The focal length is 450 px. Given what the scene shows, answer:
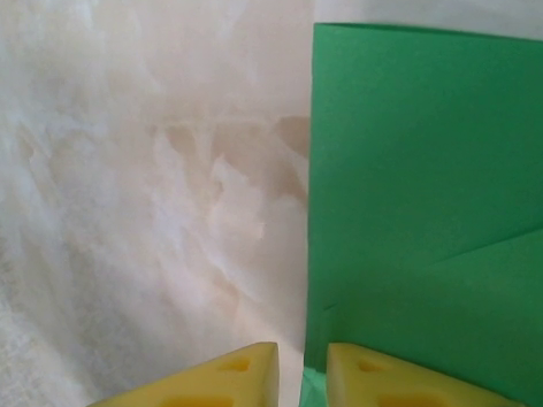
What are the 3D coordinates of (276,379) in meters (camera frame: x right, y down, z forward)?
(0.001, 0.034, 0.088)

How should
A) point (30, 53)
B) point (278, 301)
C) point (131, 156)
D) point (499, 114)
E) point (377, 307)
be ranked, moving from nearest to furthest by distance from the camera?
point (499, 114)
point (377, 307)
point (278, 301)
point (131, 156)
point (30, 53)

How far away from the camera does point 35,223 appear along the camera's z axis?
187 millimetres

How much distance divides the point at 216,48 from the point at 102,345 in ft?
0.43

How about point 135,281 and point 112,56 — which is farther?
point 135,281

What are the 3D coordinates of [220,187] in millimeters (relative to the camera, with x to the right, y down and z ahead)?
(-11, -3, 101)

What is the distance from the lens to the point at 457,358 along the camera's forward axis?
2.78 inches

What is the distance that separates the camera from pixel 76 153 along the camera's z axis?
0.14 metres

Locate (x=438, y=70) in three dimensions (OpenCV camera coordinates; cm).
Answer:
(2.3, -1.8, 6.0)

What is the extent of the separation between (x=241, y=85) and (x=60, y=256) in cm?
12.5

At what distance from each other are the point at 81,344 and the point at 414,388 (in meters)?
0.16

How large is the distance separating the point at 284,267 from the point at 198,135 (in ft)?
0.11

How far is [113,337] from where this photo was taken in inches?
6.56

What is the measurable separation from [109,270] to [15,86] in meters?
0.07

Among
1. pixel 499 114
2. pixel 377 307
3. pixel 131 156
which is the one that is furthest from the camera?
pixel 131 156

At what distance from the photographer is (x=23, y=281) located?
22.0cm

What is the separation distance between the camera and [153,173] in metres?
0.12

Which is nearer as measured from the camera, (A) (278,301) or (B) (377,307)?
(B) (377,307)

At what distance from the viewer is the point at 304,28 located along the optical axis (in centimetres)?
7.5

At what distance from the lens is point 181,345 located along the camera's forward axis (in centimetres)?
13.4

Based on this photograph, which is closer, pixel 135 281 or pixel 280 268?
pixel 280 268

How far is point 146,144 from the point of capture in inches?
4.57

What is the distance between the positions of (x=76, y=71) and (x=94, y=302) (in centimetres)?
8.3
